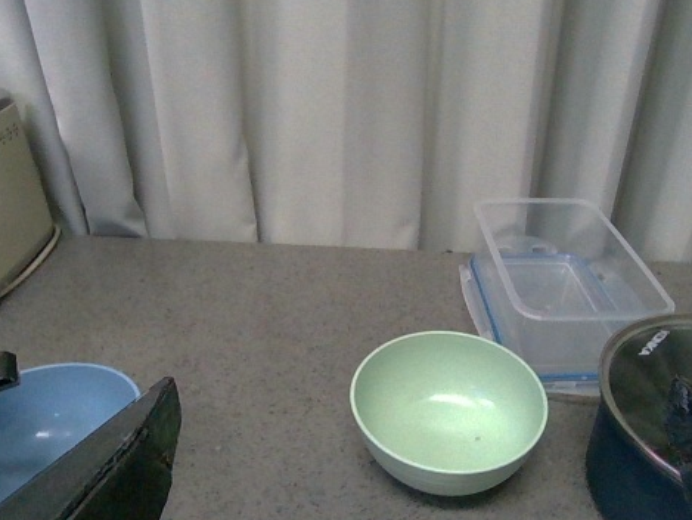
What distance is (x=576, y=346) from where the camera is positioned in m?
0.456

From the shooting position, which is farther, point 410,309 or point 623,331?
point 410,309

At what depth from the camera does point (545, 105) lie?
23.67 inches

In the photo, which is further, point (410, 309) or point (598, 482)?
point (410, 309)

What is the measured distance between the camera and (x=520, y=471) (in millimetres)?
406

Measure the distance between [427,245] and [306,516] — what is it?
384 mm

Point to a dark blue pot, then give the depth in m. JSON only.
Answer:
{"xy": [635, 491], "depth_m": 0.333}

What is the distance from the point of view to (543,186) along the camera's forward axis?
26.19 inches

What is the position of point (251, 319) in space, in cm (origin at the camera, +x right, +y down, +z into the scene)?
(-9.1, 5.8, 56.9)

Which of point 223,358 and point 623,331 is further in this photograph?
point 223,358

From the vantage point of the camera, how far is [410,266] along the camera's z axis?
64.1 cm

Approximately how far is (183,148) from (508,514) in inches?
18.65

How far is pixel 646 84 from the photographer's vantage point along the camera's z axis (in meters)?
0.592

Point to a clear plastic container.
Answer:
(568, 285)

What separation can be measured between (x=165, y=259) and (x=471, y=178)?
35.5cm

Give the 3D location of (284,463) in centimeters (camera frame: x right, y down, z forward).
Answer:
(-4.4, 14.5, 42.0)

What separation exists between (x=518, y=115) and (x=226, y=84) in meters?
0.298

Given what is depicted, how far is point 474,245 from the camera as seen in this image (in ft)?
2.220

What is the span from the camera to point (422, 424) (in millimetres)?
434
